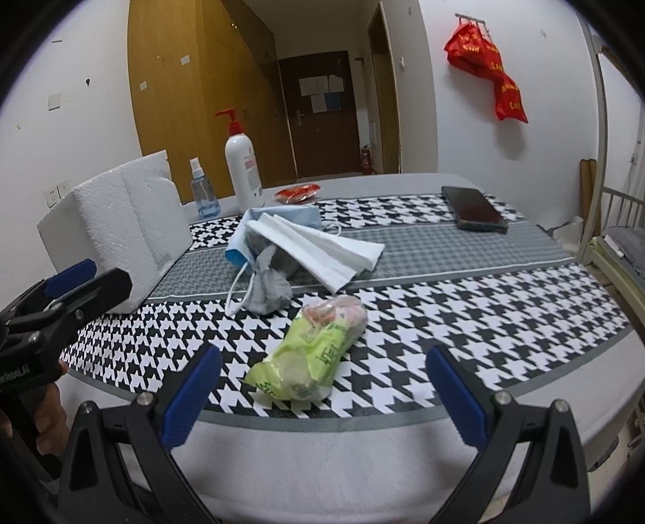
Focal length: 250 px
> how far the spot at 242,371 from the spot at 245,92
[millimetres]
I'd say 2298 millimetres.
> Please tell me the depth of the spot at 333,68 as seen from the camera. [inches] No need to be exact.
Its depth is about 107 inches.
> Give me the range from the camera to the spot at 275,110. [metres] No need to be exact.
2.61 metres or so.
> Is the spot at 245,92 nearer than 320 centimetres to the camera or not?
yes
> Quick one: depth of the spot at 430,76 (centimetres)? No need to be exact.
That's 90 centimetres.
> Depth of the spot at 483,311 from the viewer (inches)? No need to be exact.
Its depth is about 7 inches.
